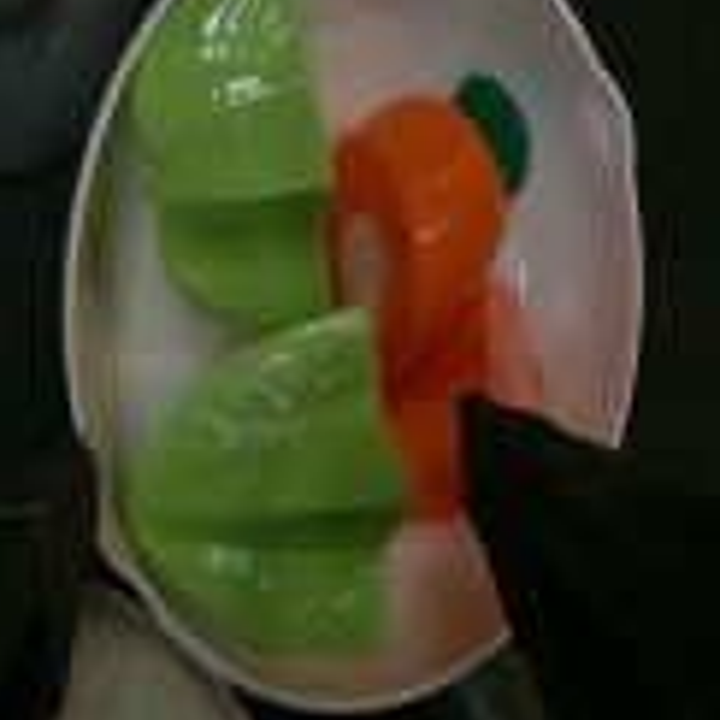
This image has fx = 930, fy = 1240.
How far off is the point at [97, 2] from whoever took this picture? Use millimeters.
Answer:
Roughly 157 mm from the viewpoint.
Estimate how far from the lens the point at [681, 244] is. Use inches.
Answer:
Maybe 9.7 in.
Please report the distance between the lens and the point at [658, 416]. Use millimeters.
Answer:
The camera is 248 mm from the point at [658, 416].
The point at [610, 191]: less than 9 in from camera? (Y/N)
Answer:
Y
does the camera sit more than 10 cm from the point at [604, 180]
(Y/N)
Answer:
Y
